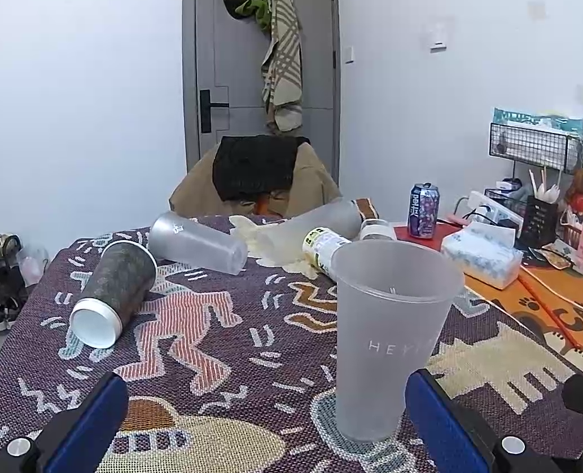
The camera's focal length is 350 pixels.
For the log: distance between point x=257, y=110 and point x=40, y=221? [meters]
1.35
I want to know how far point x=442, y=418 is from point x=18, y=58. [meters]
2.11
distance camera point x=8, y=120
[meters]
1.31
Along the viewing direction, how far away is point x=107, y=118? [meters]
1.55
Work out how far point x=149, y=429 is from the camera's viewpoint. [meters]
0.24
